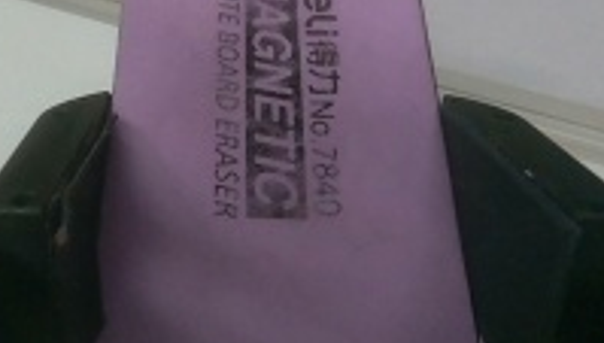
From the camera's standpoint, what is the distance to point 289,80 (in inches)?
3.78

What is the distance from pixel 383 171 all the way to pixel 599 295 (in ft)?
0.098

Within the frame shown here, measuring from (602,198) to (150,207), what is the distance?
2.12 inches

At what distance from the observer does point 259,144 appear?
0.303 ft

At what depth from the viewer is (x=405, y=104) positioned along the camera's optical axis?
0.317 feet

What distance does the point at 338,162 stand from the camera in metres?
0.093

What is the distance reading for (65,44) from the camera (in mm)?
221

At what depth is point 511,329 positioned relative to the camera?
8.3 centimetres

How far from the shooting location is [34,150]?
8.0 cm

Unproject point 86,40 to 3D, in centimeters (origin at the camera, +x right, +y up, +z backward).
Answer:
(-7.5, 4.6, -22.1)

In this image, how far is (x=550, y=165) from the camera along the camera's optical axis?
3.21 inches

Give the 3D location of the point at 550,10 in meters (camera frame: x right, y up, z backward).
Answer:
(0.083, 0.055, -0.233)

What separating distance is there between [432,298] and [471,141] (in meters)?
0.021

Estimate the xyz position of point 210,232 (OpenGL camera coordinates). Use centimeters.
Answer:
(-1.2, -0.8, -8.8)

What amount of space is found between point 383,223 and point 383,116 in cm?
1.5

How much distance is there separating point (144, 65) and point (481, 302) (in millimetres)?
56

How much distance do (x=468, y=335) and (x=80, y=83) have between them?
0.163 m

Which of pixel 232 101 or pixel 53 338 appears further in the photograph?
pixel 232 101

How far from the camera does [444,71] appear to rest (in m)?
0.208
